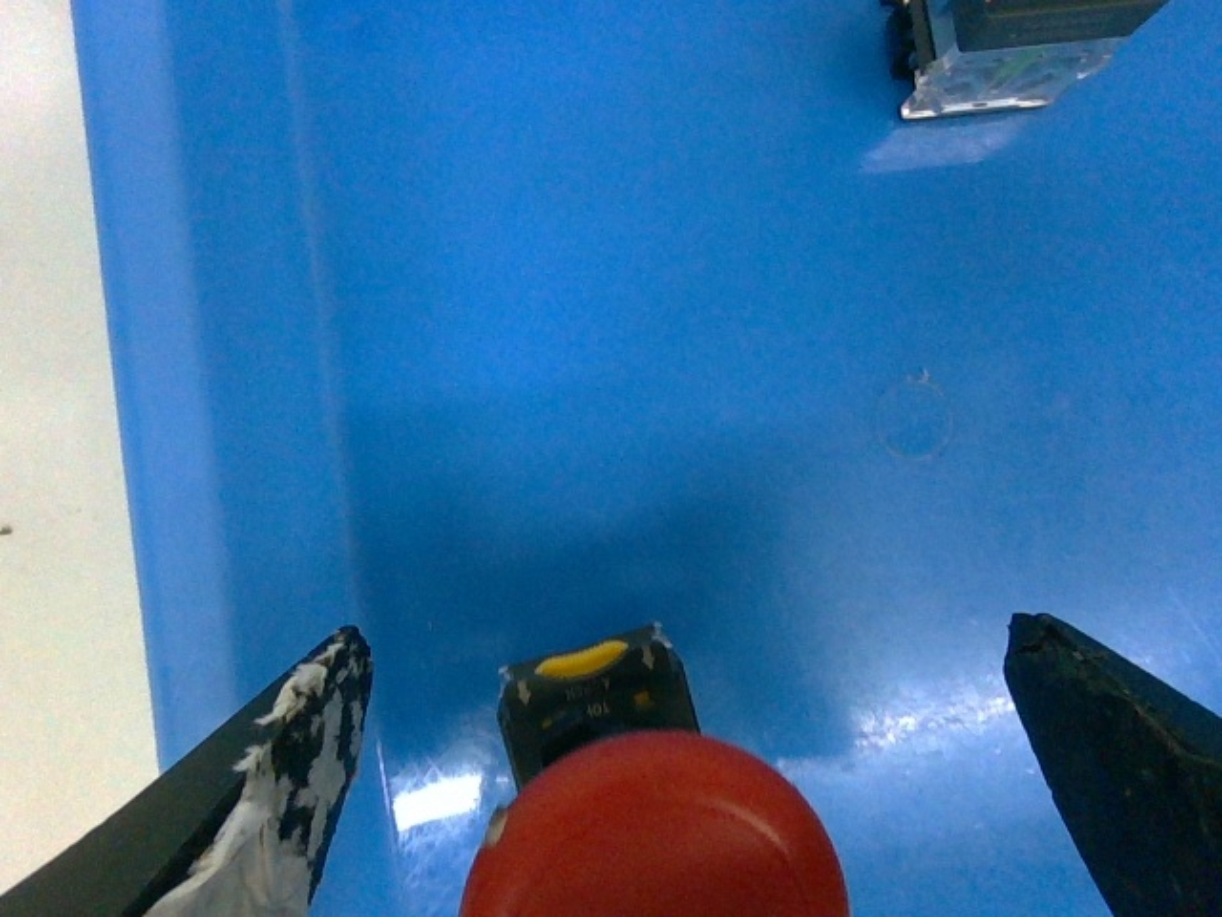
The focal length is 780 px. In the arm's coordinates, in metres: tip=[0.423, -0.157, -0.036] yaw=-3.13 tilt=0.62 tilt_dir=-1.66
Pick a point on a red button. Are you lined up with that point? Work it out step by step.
Red button: at (653, 830)
Spot straight below the gripper: (667, 626)
Error right in the image: about -0.009 m
Error up in the image: about -0.011 m
Image right, in the arm's axes = (cos(yaw), sin(yaw)) = (cos(-3.13), sin(-3.13)) = (-1.000, -0.012)
Image up, in the arm's axes = (-sin(yaw), cos(yaw)) = (0.012, -1.000)
Move = error right * image right + error up * image up = -0.009 * (-1.000, -0.012) + (-0.011) * (0.012, -1.000) = (0.009, 0.011) m
Target = tip + move = (0.423, -0.157) + (0.009, 0.011) = (0.432, -0.146) m
Distance to move = sqrt(0.009^2 + 0.011^2) = 0.014 m
Lined up (within 0.02 m)? 0.014 < 0.02, so yes
